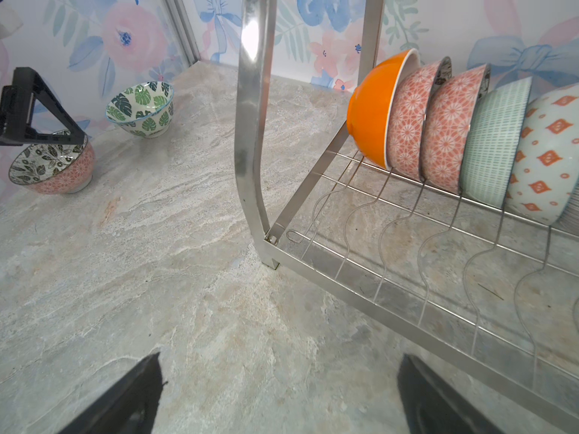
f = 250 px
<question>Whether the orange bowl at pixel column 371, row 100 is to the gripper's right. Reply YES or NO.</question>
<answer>YES</answer>
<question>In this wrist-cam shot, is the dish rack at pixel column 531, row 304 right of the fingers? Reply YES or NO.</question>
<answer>YES</answer>
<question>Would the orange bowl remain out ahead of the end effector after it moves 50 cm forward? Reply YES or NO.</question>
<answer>NO</answer>
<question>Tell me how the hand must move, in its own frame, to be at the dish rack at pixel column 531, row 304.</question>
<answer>You'd move 24.6 cm right, 8.6 cm down and 12.1 cm forward.</answer>
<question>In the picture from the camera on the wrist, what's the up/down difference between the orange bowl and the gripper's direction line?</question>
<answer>A correction of 7.8 cm up.</answer>
